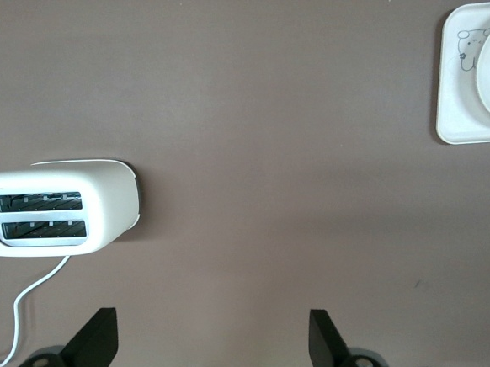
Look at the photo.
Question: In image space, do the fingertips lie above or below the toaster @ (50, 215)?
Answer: Below

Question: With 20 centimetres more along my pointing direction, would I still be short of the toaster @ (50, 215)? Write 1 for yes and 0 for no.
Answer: 1

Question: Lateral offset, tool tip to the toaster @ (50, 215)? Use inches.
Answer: Left: 10.4 inches

